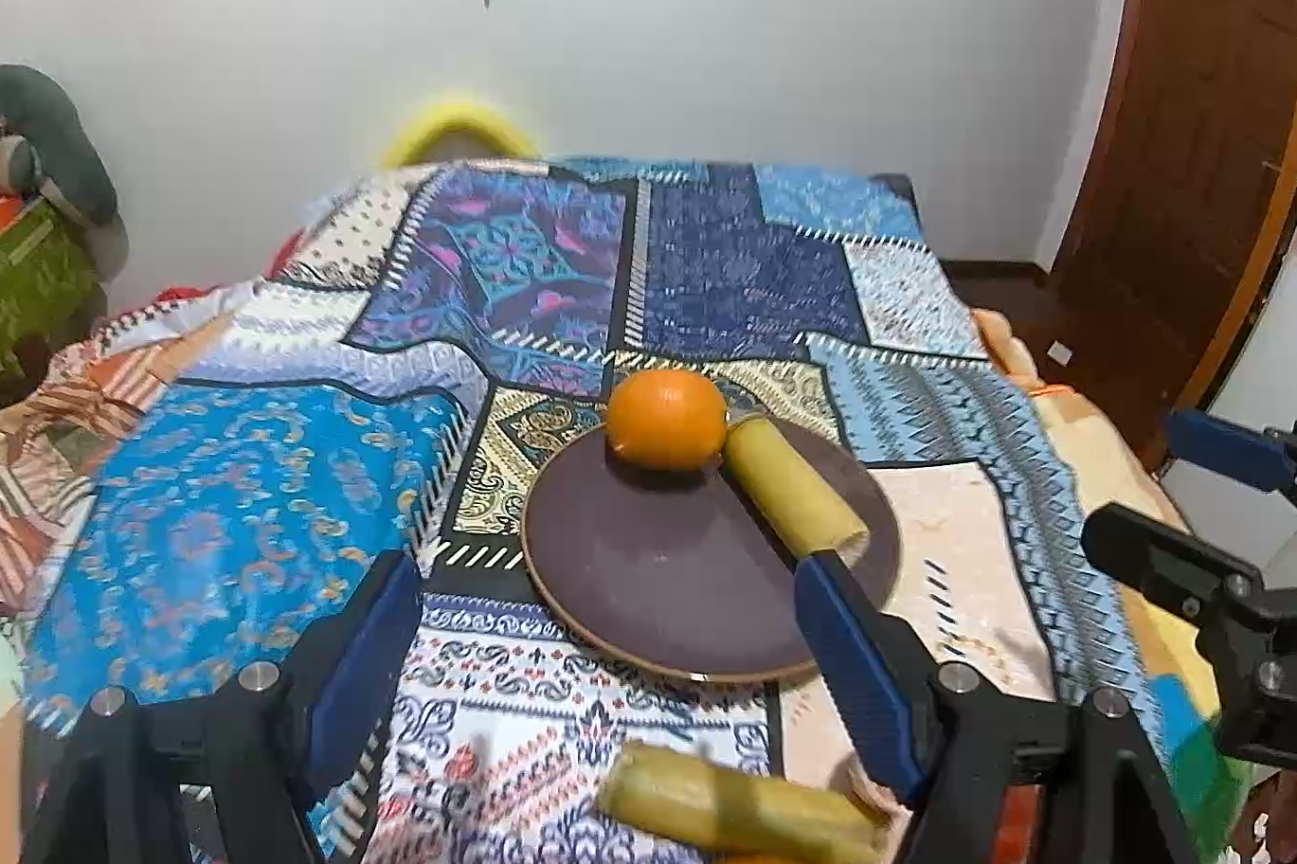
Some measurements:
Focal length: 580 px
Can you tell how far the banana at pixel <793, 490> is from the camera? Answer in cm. 28 cm.
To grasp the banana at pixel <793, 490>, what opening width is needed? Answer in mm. 36 mm.
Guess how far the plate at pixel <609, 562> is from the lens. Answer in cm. 28 cm.
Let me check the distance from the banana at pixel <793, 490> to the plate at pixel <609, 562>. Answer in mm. 98 mm.
